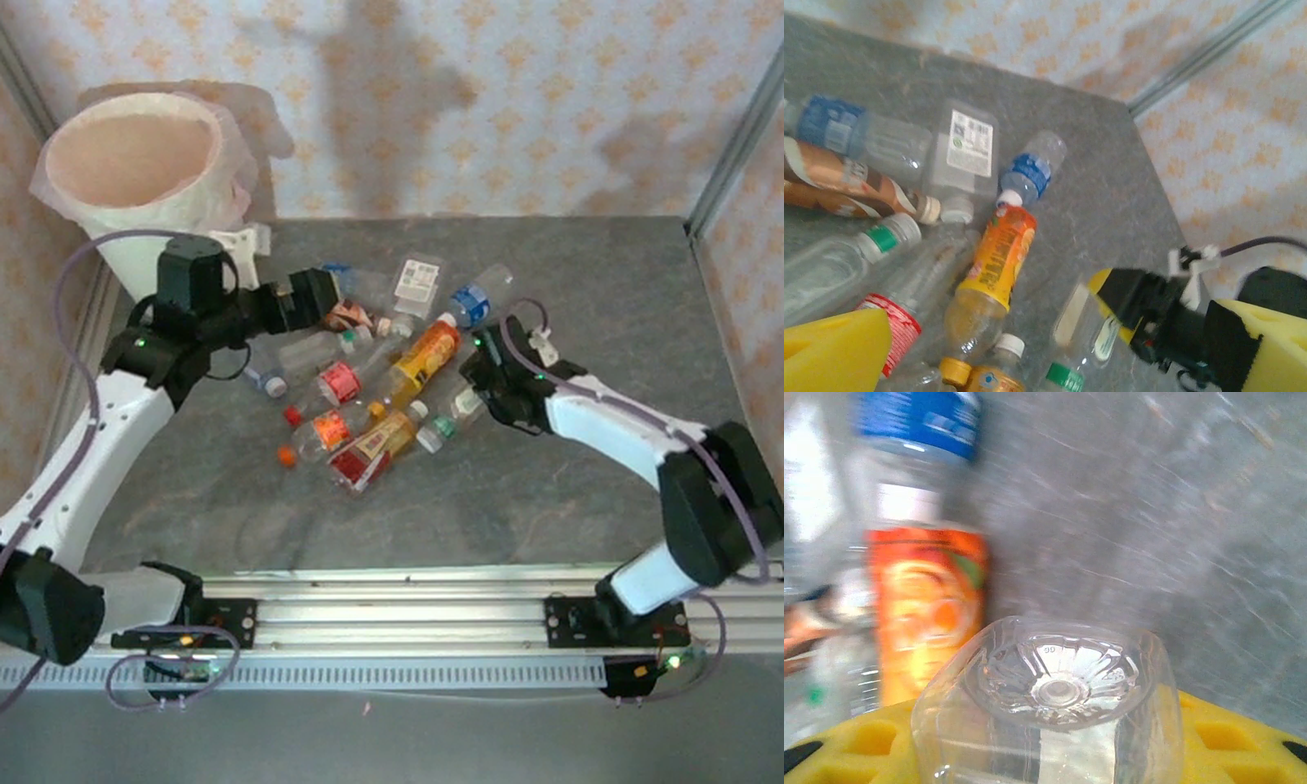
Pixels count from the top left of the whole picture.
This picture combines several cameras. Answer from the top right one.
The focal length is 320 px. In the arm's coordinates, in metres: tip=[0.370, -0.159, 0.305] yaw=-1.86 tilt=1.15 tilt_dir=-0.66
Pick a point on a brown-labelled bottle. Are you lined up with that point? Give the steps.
Brown-labelled bottle: at (841, 184)
Spot straight below the gripper: (849, 371)
Offset right in the picture ~ -0.060 m
Offset up in the picture ~ 0.149 m
Picture right, in the arm's axes = (cos(yaw), sin(yaw)) = (cos(-1.86), sin(-1.86)) = (-0.285, -0.958)
Picture up, in the arm's axes = (-sin(yaw), cos(yaw)) = (0.958, -0.285)
Move = offset right * picture right + offset up * picture up = -0.060 * (-0.285, -0.958) + 0.149 * (0.958, -0.285) = (0.160, 0.015) m
Target = tip + move = (0.370, -0.159) + (0.160, 0.015) = (0.530, -0.144) m
Distance to move = sqrt(0.160**2 + 0.015**2) = 0.161 m
Lined up (within 0.02 m)? 0.161 >= 0.02, so no
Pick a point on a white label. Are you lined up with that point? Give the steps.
White label: at (967, 147)
Spot straight below the gripper: (849, 371)
Offset right in the picture ~ 0.056 m
Offset up in the picture ~ 0.254 m
Picture right, in the arm's axes = (cos(yaw), sin(yaw)) = (cos(-1.86), sin(-1.86)) = (-0.285, -0.958)
Picture up, in the arm's axes = (-sin(yaw), cos(yaw)) = (0.958, -0.285)
Move = offset right * picture right + offset up * picture up = 0.056 * (-0.285, -0.958) + 0.254 * (0.958, -0.285) = (0.227, -0.126) m
Target = tip + move = (0.370, -0.159) + (0.227, -0.126) = (0.597, -0.285) m
Distance to move = sqrt(0.227**2 + (-0.126)**2) = 0.260 m
Lined up (within 0.02 m)? 0.260 >= 0.02, so no
